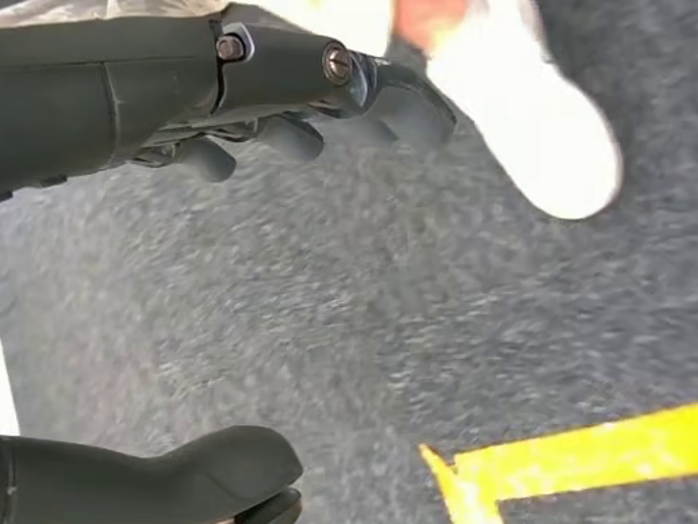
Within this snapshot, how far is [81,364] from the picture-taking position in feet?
4.284

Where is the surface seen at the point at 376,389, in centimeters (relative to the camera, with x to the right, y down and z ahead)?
(3.7, 17.7, 81.4)

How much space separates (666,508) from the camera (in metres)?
0.608

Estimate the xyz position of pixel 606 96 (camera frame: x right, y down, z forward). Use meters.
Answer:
(0.260, -0.167, 0.621)

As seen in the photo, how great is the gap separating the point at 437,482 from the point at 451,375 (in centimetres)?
14.5

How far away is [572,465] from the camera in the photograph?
660 mm

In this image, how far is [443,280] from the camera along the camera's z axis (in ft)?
2.441

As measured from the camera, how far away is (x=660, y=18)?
23.22 inches

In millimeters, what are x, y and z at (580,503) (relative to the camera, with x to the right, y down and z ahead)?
(254, 266, 657)

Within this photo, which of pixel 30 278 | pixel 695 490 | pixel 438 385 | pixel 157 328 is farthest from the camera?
pixel 30 278

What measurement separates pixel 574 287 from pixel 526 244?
0.069m

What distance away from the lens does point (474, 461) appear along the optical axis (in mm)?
732

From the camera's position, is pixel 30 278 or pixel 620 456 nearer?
pixel 620 456

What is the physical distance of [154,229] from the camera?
110.2 cm

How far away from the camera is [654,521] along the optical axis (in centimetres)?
61.5

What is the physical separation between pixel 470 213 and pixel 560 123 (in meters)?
0.149

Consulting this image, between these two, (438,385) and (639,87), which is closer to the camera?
(639,87)

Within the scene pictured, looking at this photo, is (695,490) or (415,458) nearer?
(695,490)

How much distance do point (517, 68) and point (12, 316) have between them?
145.5cm

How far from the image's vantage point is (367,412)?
2.705 ft

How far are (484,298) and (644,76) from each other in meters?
0.282

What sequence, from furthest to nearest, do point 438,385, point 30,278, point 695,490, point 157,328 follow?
point 30,278
point 157,328
point 438,385
point 695,490

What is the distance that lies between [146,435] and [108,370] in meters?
0.177
